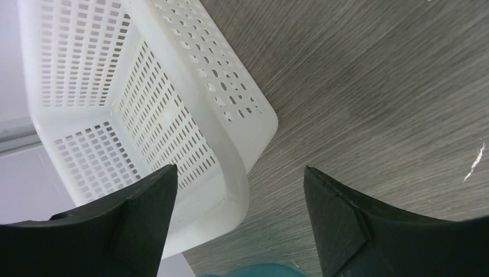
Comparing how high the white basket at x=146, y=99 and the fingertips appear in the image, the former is higher.
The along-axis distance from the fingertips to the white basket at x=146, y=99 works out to 17 centimetres.
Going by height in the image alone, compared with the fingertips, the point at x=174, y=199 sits lower.
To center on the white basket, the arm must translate left.
